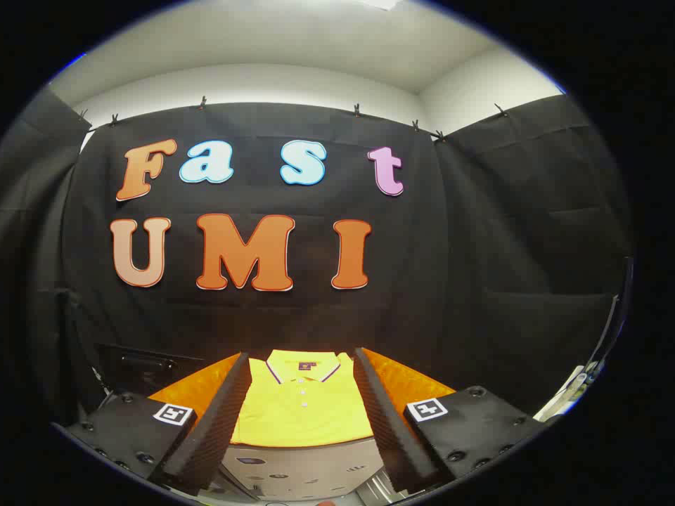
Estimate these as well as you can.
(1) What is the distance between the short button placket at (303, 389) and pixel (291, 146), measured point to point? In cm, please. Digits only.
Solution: 107
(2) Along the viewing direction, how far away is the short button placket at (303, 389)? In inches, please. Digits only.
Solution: 14
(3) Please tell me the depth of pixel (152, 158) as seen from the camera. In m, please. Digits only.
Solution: 0.74
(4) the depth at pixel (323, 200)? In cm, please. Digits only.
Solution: 97
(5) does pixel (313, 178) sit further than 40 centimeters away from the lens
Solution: Yes.
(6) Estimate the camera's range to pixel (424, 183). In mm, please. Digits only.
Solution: 1152
